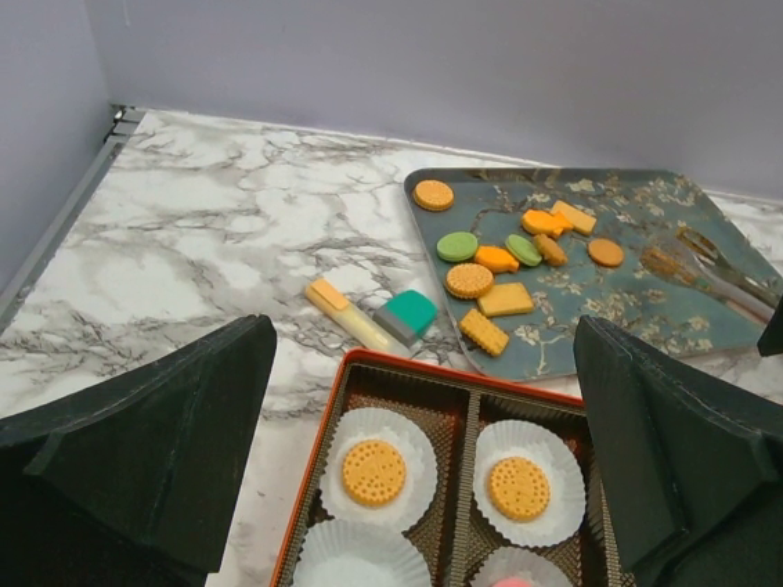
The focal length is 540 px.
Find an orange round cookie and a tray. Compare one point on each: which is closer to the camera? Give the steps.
Orange round cookie: at (374, 468), depth: about 39.9 cm
Tray: at (638, 205), depth: about 74.3 cm
Comparison: 39.9 < 74.3
Answer: orange round cookie
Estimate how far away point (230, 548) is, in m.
0.356
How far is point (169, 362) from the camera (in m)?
0.105
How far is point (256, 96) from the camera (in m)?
0.687
